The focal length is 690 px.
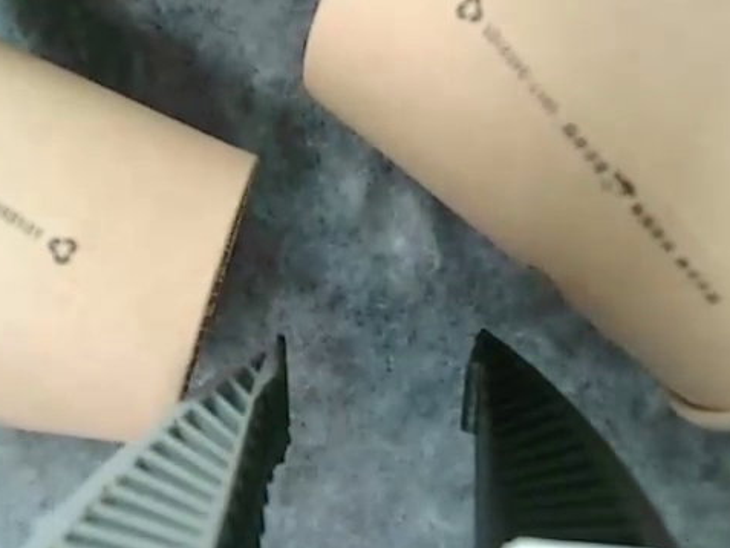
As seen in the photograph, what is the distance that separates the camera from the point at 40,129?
9.3 cm

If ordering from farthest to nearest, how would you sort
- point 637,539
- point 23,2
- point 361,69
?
point 23,2 > point 361,69 > point 637,539

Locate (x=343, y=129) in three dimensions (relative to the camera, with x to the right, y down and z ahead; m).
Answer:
(-0.005, -0.032, 0.151)

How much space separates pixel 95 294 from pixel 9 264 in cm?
1.1

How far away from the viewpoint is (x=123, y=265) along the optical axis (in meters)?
0.09

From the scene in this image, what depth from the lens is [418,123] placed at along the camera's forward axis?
3.96 inches

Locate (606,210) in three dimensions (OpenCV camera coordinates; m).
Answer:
(0.032, -0.008, 0.092)

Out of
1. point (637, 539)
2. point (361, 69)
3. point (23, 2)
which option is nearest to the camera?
point (637, 539)

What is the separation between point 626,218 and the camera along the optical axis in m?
0.09

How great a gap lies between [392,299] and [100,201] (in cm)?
7.3

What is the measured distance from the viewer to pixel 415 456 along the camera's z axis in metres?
0.15

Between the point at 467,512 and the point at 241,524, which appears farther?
the point at 467,512

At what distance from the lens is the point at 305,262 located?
0.15 metres

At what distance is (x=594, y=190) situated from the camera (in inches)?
3.60

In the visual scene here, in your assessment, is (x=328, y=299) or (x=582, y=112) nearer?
(x=582, y=112)

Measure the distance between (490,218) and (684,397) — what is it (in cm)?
4.1

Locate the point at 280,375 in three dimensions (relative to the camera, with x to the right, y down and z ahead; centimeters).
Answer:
(-1.4, 1.7, 11.8)

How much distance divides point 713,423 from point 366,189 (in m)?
0.08

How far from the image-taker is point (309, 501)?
151 mm

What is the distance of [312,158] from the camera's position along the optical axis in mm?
150

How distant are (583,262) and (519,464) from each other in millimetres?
30
